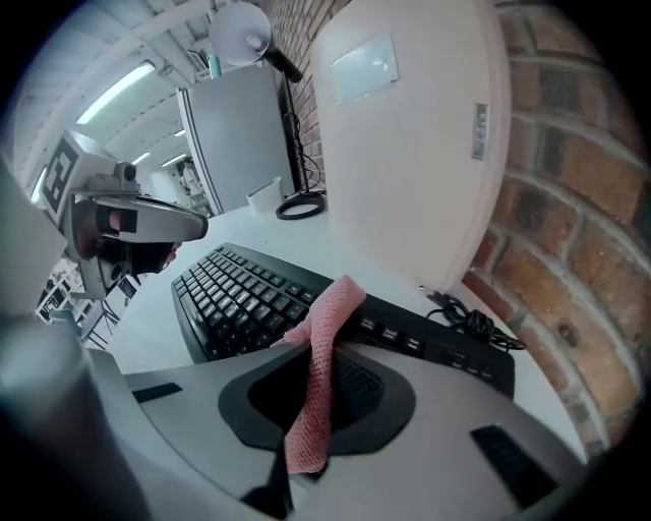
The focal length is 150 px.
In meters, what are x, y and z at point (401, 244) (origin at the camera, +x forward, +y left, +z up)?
(0.155, -0.082, 0.022)

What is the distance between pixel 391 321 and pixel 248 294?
14.9cm

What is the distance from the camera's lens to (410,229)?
0.14 m

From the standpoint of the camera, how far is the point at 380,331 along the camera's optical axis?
111 mm

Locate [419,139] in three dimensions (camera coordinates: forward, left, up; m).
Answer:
(0.088, -0.073, 0.096)

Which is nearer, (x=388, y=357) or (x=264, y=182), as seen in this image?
(x=388, y=357)

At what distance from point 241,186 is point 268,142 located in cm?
30.1

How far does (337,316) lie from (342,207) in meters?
0.19

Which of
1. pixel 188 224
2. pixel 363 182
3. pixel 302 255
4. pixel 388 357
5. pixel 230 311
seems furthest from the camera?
pixel 302 255

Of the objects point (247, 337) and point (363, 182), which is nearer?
point (247, 337)

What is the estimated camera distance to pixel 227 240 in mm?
347

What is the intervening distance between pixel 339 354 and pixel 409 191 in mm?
141

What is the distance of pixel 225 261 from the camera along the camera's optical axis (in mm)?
225

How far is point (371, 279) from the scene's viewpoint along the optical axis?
19.0cm

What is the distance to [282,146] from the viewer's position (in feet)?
2.47

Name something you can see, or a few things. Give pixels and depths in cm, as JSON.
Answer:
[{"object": "keyboard", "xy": [239, 295], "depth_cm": 16.4}]

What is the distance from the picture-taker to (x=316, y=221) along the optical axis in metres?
0.35

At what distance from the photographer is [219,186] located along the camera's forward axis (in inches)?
29.48
